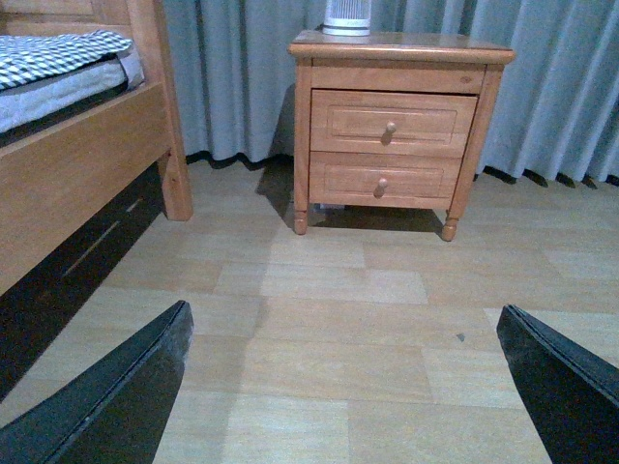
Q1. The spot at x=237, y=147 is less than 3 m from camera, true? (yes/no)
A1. yes

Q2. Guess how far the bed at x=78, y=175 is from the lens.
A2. 0.632 m

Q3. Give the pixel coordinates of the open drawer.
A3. can't see any open drawer

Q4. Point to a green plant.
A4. green plant not visible

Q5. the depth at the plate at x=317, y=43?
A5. not found

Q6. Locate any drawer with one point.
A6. x=347, y=121

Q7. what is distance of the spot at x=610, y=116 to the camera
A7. 1.267 m

